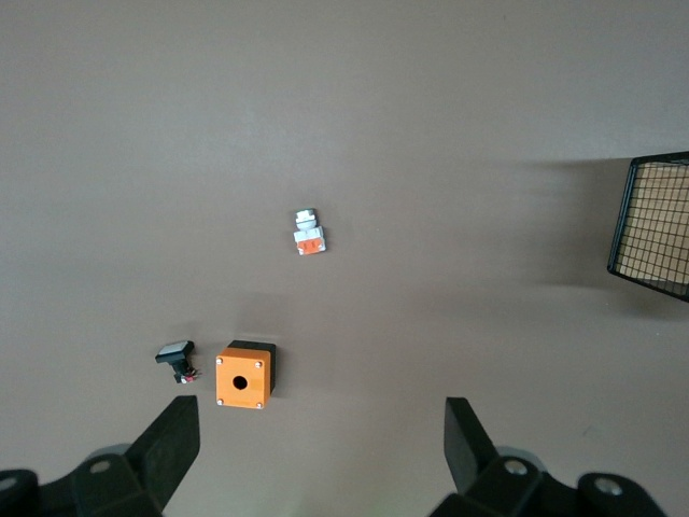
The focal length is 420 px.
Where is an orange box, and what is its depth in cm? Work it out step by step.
Location: (247, 375)
Edge pixels: (244, 344), (244, 407)
Size in the image = 407 - 344 = 63 px
Physical size ~ 9.2 cm
Depth = focal length * physical size / size in the image = 420 * 9.2 / 63 = 61.3 cm
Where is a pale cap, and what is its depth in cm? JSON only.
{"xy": [176, 357], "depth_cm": 64.0}
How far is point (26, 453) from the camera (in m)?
0.731
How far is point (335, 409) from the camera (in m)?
0.661
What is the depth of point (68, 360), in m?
0.690
